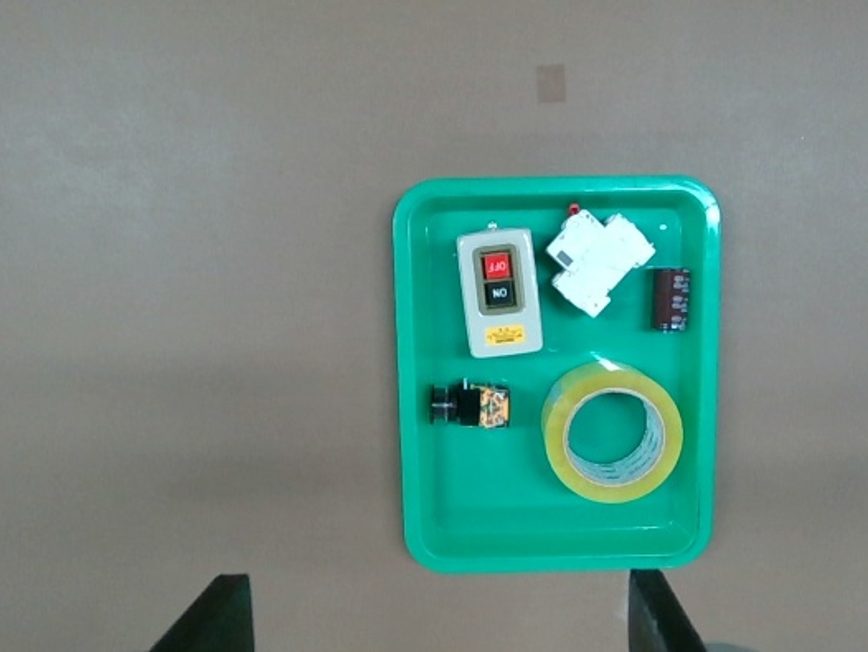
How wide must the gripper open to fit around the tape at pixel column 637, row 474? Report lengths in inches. approximately 4.6 inches
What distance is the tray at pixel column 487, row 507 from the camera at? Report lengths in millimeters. approximately 572 millimeters
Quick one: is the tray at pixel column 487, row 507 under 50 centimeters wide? yes
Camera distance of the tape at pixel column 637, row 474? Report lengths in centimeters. approximately 52.6 centimeters
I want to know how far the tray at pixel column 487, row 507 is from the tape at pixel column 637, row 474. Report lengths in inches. approximately 5.4 inches
